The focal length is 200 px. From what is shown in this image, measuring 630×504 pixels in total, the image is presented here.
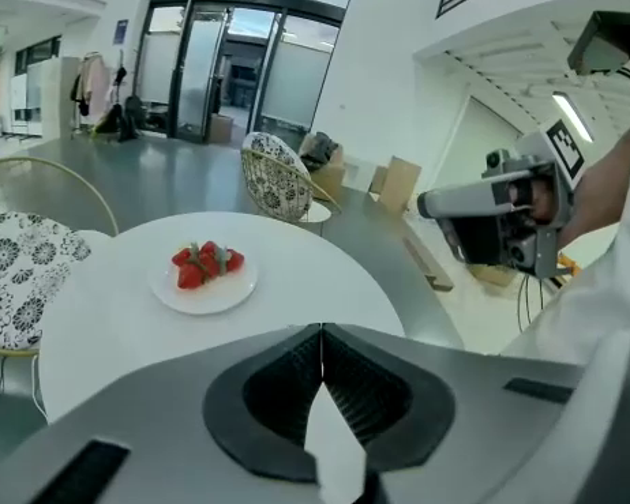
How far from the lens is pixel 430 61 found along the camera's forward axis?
2.115 meters

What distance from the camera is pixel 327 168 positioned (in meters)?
2.255

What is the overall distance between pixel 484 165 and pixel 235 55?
192.77 inches

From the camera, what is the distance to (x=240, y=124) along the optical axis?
303.6cm

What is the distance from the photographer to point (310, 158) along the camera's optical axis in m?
2.203

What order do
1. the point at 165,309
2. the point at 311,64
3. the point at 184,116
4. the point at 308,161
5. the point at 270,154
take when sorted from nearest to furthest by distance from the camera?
the point at 165,309 → the point at 270,154 → the point at 308,161 → the point at 311,64 → the point at 184,116

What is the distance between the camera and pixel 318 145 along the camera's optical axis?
227.0 centimetres

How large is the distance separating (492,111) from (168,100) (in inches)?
227.84

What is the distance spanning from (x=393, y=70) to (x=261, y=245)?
3.504 meters

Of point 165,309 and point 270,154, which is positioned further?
point 270,154

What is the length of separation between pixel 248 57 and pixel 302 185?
342.4 centimetres

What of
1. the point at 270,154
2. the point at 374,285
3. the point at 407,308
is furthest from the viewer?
the point at 407,308

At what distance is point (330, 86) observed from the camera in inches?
95.46

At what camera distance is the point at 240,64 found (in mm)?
2413

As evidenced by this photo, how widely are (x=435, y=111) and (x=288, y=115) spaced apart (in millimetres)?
2455

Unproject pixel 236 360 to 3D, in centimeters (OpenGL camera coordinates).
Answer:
(-2.8, -3.9, -6.8)

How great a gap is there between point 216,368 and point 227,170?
117.86 inches

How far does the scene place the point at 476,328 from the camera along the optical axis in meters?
1.647

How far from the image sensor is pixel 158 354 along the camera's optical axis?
0.564ft

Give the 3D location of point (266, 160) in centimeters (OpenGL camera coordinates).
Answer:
(-17.9, 33.3, -69.5)

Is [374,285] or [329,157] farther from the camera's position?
[329,157]

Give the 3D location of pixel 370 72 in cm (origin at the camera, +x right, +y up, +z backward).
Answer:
(81.5, 260.0, -229.2)

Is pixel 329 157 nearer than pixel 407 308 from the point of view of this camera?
No
